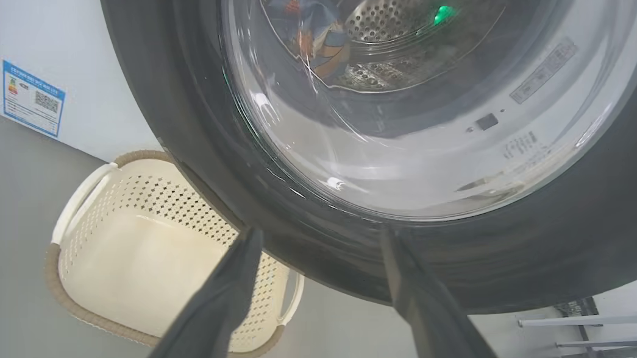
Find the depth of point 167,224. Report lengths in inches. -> 19.9
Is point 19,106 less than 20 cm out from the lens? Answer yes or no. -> No.
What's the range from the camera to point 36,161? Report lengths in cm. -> 41.9
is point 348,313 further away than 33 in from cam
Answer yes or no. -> No.
